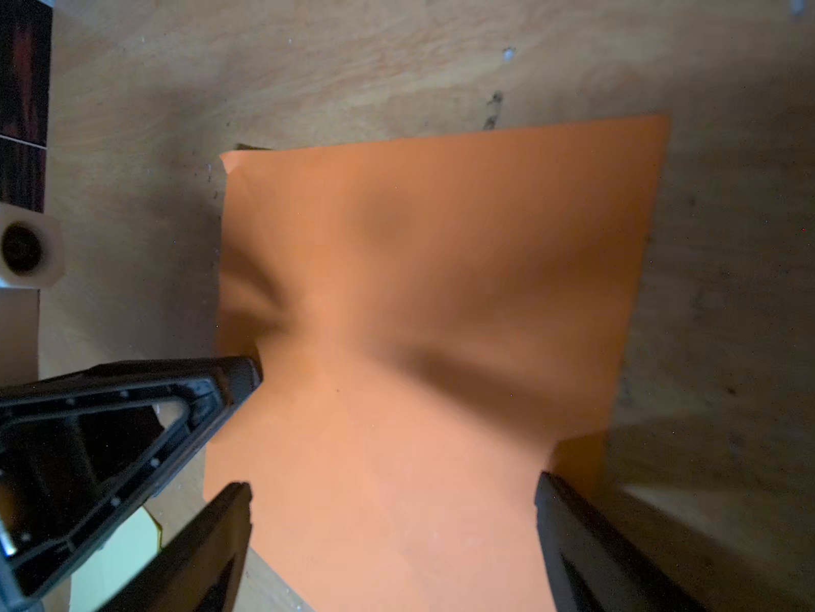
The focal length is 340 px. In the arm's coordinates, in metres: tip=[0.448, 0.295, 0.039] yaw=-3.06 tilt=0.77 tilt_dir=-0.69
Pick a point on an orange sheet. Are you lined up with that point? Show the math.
Orange sheet: at (432, 269)
Spot straight below the gripper: (432, 465)
Error right in the image: about 0.001 m
Error up in the image: about 0.063 m
Image right, in the arm's axes = (cos(yaw), sin(yaw)) = (cos(-3.06), sin(-3.06)) = (-0.997, -0.082)
Image up, in the arm's axes = (-sin(yaw), cos(yaw)) = (0.082, -0.997)
Move = error right * image right + error up * image up = 0.001 * (-0.997, -0.082) + 0.063 * (0.082, -0.997) = (0.004, -0.063) m
Goal = tip + move = (0.448, 0.295) + (0.004, -0.063) = (0.452, 0.232) m
Length of the move = sqrt(0.004^2 + (-0.063)^2) = 0.063 m
Lined up (within 0.02 m)? 0.063 >= 0.02, so no
